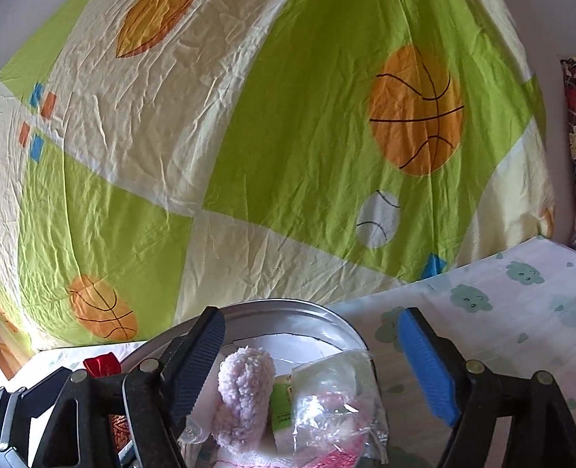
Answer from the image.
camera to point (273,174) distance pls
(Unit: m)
~0.318 m
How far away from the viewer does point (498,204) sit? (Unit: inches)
~11.6 in
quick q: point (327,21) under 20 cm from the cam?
no
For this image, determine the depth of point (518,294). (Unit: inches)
~8.5 in
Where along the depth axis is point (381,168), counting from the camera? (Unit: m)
~0.303 m
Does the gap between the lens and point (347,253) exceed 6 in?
yes
